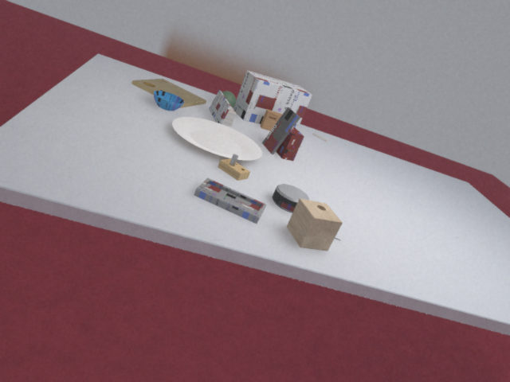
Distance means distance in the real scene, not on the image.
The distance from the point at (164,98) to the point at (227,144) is 0.289 m.
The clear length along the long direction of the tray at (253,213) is 0.129 m.
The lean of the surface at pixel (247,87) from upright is 0°.
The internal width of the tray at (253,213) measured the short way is 0.059 m.
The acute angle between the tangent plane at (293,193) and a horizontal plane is 0°.
